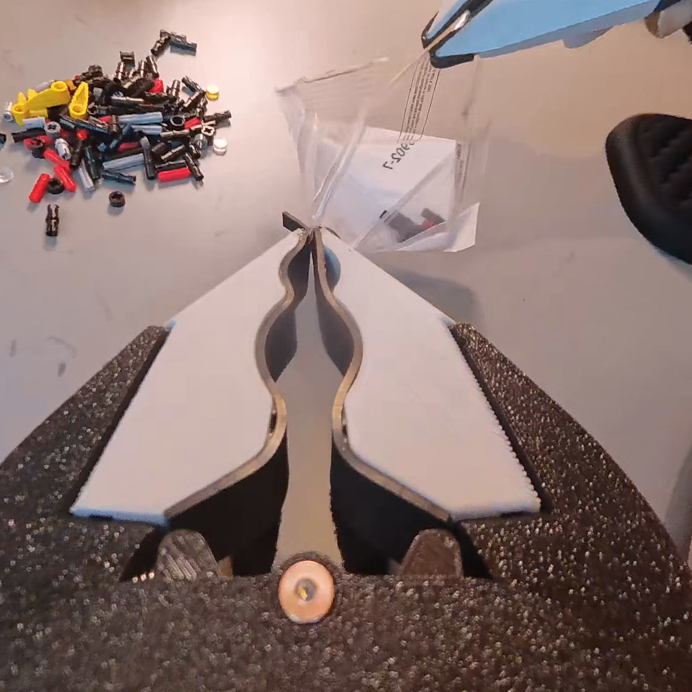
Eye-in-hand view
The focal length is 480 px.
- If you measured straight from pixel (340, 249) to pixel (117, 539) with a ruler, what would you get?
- about 3.2 inches
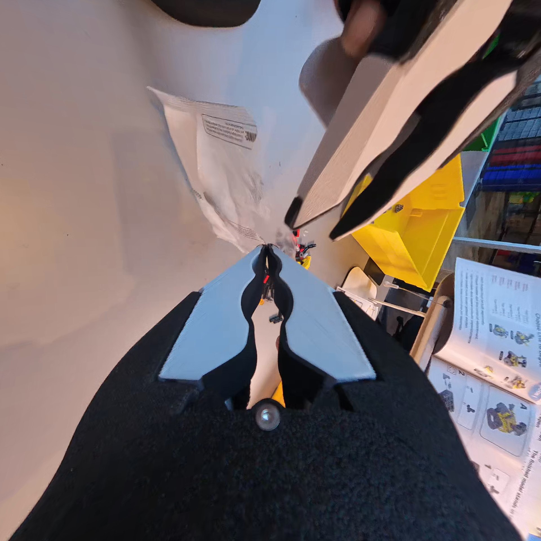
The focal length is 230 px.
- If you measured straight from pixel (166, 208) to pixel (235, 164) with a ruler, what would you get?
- about 3.1 inches
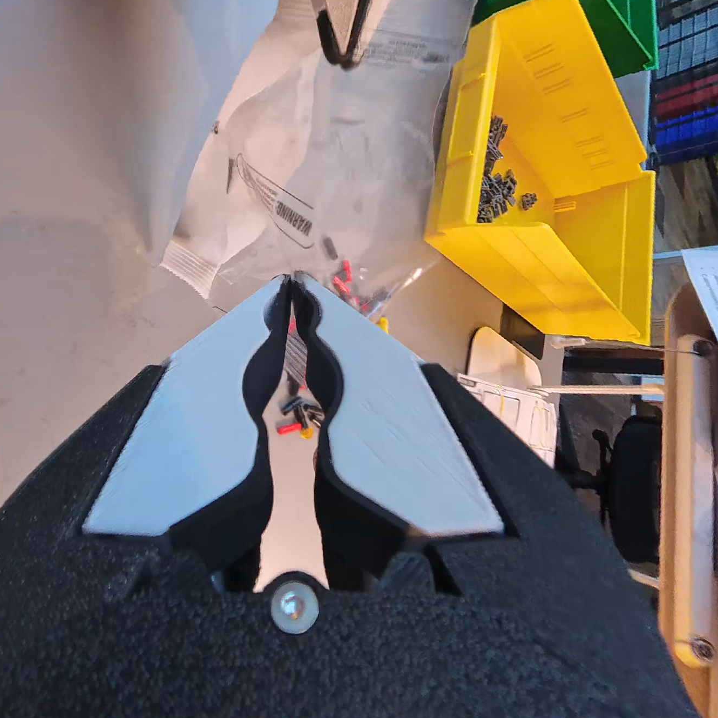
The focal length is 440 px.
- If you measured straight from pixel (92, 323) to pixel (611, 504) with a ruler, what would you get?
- about 82.3 inches
